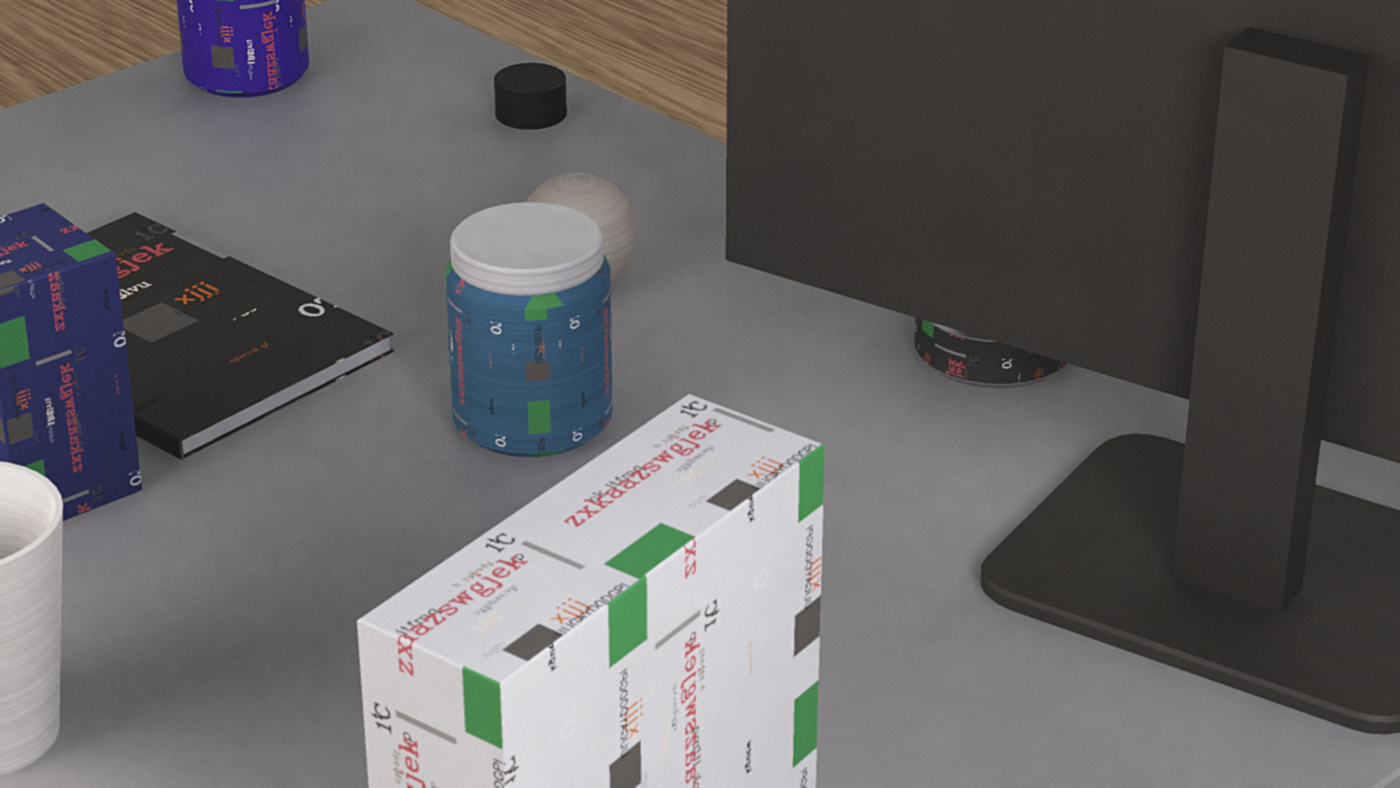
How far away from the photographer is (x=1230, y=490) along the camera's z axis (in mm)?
1334

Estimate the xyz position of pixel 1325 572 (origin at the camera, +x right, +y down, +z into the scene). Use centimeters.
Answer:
(29.4, 8.4, 137.7)

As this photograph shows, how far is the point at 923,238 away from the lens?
1402mm

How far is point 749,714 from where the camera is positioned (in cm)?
107.1

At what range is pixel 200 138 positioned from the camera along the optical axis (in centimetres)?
180.7

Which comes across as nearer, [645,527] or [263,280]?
[645,527]

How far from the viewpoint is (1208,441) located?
1.329m

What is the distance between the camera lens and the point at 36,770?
1262 millimetres

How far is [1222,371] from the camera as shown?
51.50 inches

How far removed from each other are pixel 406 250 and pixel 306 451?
0.223m

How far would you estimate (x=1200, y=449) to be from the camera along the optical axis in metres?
1.333

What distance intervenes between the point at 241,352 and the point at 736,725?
56.9 centimetres

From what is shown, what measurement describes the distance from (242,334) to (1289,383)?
1.896 feet

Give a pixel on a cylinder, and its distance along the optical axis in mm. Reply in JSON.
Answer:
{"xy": [530, 96], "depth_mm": 1806}

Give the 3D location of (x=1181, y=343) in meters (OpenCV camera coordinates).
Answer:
(0.222, -0.023, 1.346)

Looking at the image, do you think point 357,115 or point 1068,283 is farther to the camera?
point 357,115

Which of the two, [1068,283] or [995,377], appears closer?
[1068,283]

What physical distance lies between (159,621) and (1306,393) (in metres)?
0.533
